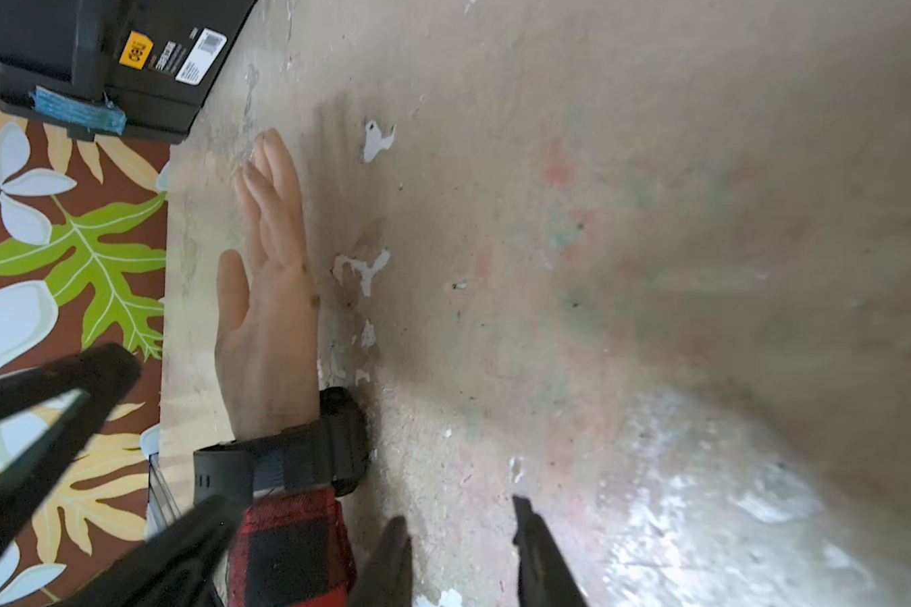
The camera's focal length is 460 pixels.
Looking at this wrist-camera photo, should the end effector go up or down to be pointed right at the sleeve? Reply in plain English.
In the camera picture, the jaws need to travel toward the sleeve by going down.
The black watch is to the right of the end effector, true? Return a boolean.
False
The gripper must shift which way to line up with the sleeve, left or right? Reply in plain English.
The sleeve lies to the gripper's left.
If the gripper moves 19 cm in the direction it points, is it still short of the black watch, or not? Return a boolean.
False
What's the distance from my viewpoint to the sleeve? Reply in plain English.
The camera depth at the sleeve is 20.4 cm.
